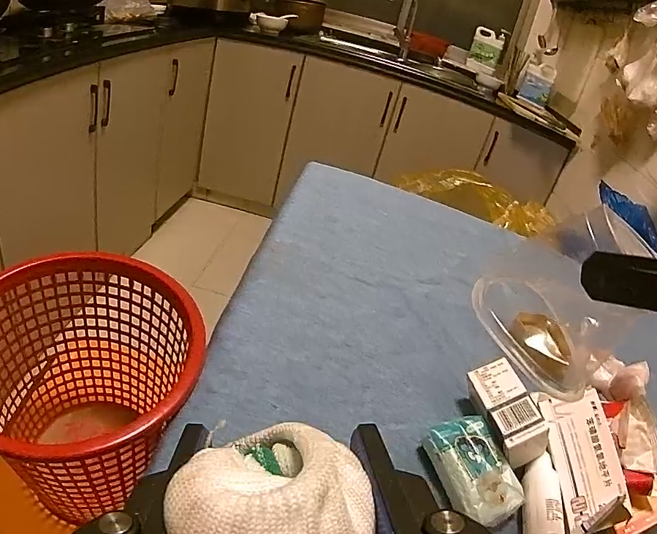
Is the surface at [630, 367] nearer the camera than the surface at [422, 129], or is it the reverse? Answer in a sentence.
The surface at [630, 367] is closer to the camera.
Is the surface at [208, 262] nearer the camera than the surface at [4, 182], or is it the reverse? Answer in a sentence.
The surface at [4, 182] is closer to the camera.
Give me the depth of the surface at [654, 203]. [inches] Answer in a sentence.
It's roughly 37.6 inches from the lens.
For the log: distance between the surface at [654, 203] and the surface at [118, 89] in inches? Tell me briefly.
Roughly 56.9 inches.
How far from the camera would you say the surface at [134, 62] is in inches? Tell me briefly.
42.3 inches or so.
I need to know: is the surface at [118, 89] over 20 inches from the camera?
yep
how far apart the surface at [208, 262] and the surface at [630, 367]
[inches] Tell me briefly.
approx 57.4 inches
